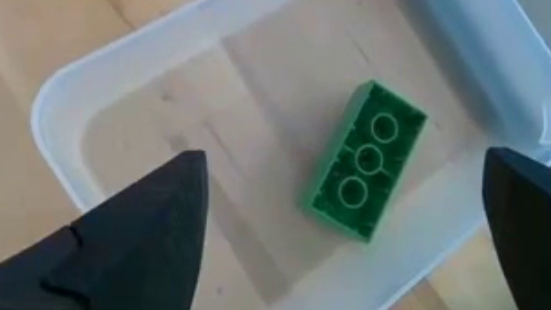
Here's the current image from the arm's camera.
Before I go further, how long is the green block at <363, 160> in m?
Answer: Around 0.064 m
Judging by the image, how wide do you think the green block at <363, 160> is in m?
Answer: Around 0.035 m
